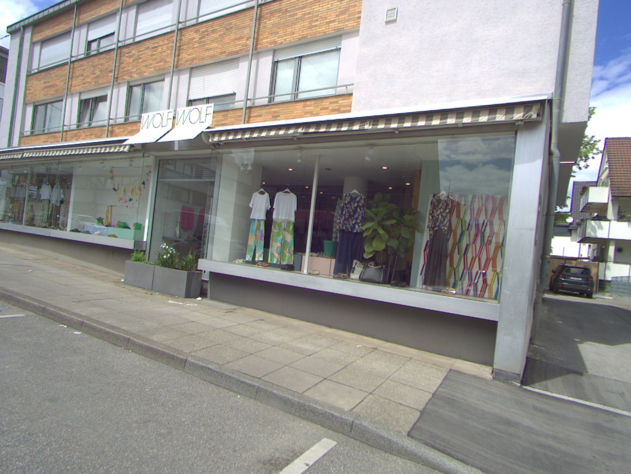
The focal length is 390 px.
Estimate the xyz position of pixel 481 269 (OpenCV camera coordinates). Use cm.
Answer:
(259, 50, 613)

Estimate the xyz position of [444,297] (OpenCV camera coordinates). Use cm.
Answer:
(174, 78, 528)

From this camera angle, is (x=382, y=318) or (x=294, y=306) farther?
(x=294, y=306)

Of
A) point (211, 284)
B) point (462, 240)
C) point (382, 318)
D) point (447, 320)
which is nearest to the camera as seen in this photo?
point (447, 320)

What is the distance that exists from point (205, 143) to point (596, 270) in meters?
27.6

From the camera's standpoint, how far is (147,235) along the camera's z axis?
29.8 ft

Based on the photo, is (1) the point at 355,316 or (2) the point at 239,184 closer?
(1) the point at 355,316

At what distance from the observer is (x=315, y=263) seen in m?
7.32

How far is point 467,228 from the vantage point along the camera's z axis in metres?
6.39

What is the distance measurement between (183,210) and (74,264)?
12.1 feet

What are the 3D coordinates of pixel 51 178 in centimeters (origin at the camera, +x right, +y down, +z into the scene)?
(-1077, -229, 1564)

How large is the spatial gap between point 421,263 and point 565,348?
9.96ft

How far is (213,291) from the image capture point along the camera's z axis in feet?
25.8

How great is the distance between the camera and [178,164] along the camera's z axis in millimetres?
9292

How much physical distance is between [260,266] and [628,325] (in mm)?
10670

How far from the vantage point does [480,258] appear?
6.18m

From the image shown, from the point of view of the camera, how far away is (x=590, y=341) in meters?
7.90

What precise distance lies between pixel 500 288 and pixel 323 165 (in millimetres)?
4004

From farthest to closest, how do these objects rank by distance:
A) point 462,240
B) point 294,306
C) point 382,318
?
point 294,306 → point 462,240 → point 382,318

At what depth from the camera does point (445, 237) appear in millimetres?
5975

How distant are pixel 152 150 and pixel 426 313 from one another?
6.77m

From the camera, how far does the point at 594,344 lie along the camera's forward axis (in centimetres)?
775

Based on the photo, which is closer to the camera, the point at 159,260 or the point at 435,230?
the point at 435,230
